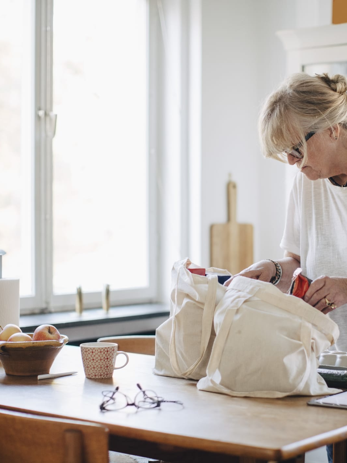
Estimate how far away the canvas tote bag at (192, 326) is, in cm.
139.6
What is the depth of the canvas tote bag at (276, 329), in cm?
124.7
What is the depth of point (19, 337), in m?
1.523
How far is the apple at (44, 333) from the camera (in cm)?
153.9
